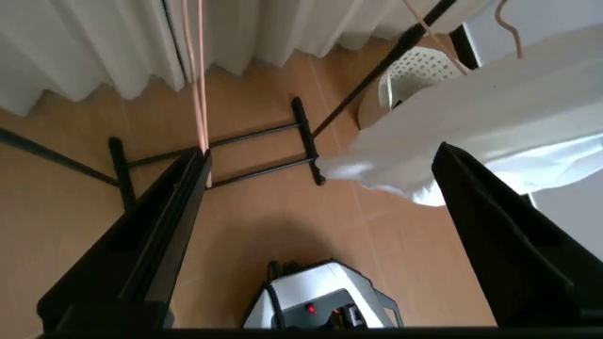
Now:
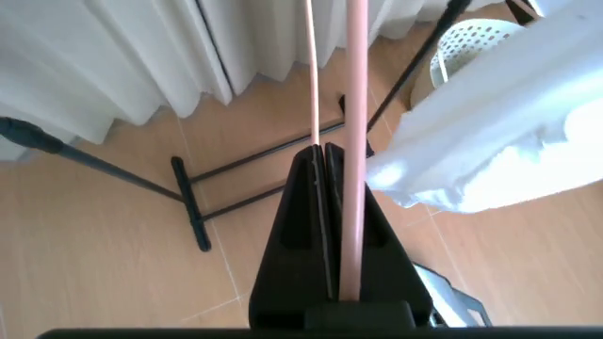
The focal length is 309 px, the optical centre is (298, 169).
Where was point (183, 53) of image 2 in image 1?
[134, 32]
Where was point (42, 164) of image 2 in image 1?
out of view
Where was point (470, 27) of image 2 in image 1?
[417, 54]
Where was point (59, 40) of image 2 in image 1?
out of view
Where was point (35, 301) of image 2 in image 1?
out of view
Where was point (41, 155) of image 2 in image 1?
out of view
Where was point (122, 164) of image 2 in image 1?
[49, 139]
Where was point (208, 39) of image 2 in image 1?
[165, 24]
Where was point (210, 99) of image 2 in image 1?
[160, 83]
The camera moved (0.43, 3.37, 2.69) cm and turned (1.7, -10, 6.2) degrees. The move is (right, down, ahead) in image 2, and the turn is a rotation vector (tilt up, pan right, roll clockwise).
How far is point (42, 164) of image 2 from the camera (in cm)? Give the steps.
Same point in image 1: out of view, so can't triangulate
Depth ≈ 123.5 cm
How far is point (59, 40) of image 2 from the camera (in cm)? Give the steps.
Same point in image 1: out of view, so can't triangulate
Depth ≈ 74.8 cm
